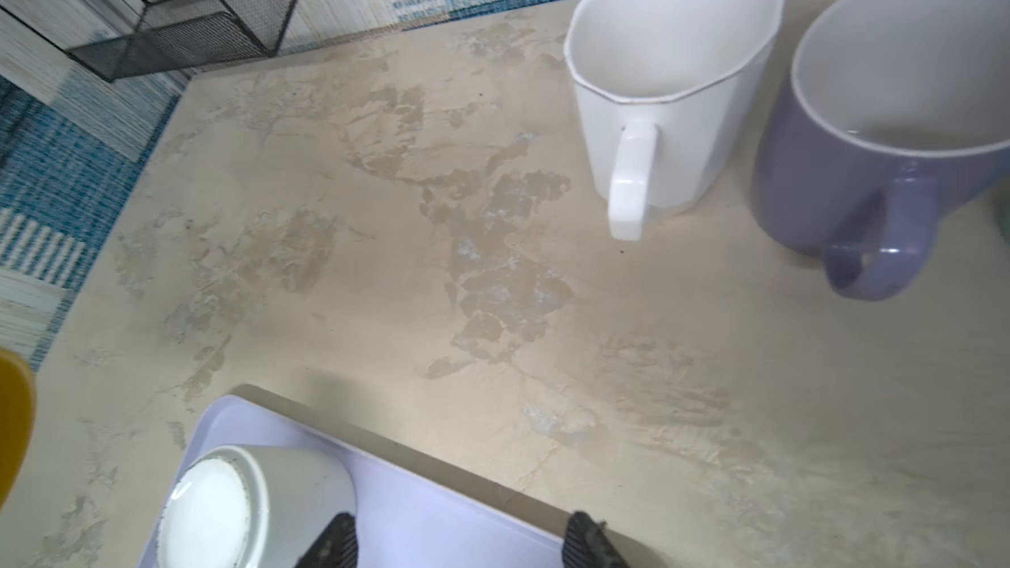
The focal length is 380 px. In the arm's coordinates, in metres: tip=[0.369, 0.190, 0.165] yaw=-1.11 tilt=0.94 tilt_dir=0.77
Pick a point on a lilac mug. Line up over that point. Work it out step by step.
Lilac mug: at (880, 44)
Where the gripper would land: (554, 515)
Offset right in the picture ≈ 0.180 m
Offset up in the picture ≈ 0.187 m
Picture right, in the arm's axes = (cos(yaw), sin(yaw)) = (cos(-1.11), sin(-1.11)) = (0.445, -0.896)
Picture up, in the arm's axes = (-sin(yaw), cos(yaw)) = (0.896, 0.445)
Move = offset right × picture right + offset up × picture up = 0.180 × (0.445, -0.896) + 0.187 × (0.896, 0.445) = (0.248, -0.078) m
Goal = tip + move = (0.369, 0.190) + (0.248, -0.078) = (0.617, 0.112) m
Distance to move = √(0.248² + (-0.078)²) = 0.260 m
Lined up to begin with (within 0.02 m)? 0.260 ≥ 0.02, so no
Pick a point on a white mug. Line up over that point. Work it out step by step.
White mug: at (668, 51)
Where the gripper would land: (554, 515)
Offset right in the picture ≈ 0.097 m
Offset up in the picture ≈ 0.216 m
Picture right, in the arm's axes = (cos(yaw), sin(yaw)) = (cos(-1.11), sin(-1.11)) = (0.445, -0.896)
Picture up, in the arm's axes = (-sin(yaw), cos(yaw)) = (0.896, 0.445)
Move = offset right × picture right + offset up × picture up = 0.097 × (0.445, -0.896) + 0.216 × (0.896, 0.445) = (0.237, 0.009) m
Goal = tip + move = (0.369, 0.190) + (0.237, 0.009) = (0.606, 0.199) m
Distance to move = √(0.237² + 0.009²) = 0.237 m
Lined up to begin with (within 0.02 m)? 0.237 ≥ 0.02, so no
